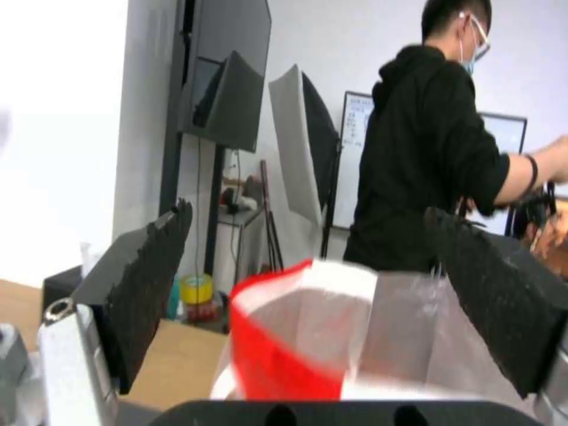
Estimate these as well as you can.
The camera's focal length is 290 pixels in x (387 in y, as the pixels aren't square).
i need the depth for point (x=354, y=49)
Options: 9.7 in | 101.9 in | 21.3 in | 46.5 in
101.9 in
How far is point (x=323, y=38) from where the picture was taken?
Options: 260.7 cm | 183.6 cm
260.7 cm
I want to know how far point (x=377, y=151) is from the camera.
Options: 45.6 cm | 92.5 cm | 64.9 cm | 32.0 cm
92.5 cm
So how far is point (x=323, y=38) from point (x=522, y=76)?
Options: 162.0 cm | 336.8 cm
162.0 cm
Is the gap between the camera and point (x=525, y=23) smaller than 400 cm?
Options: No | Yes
Yes
